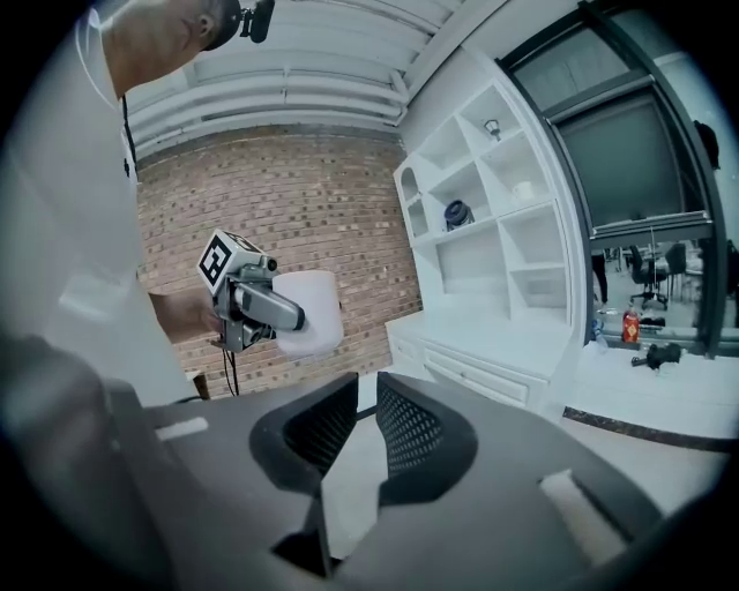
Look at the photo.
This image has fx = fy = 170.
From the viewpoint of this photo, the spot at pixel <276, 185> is 42.2 inches away.
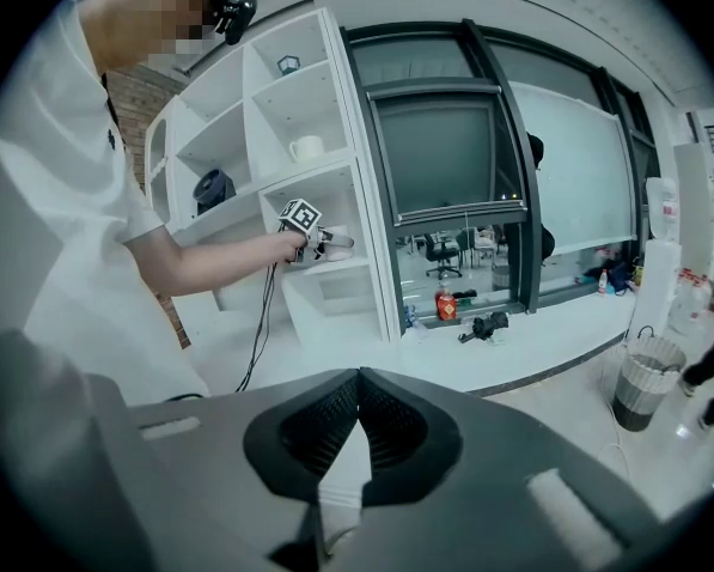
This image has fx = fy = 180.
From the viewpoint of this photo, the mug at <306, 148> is 16.5 inches away.
